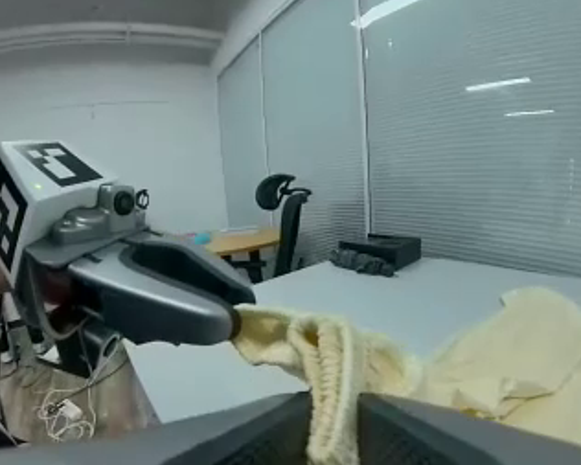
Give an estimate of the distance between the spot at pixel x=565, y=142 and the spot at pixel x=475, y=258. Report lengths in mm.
530 millimeters
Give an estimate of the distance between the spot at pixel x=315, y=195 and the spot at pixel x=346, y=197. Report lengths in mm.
278 millimeters
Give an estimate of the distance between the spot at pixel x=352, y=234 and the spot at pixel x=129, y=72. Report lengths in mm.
2775 millimeters
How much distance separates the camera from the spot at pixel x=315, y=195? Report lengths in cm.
171.2 centimeters
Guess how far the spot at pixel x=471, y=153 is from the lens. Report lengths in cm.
87.8 centimeters
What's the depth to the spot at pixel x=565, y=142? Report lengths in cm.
59.3 centimeters
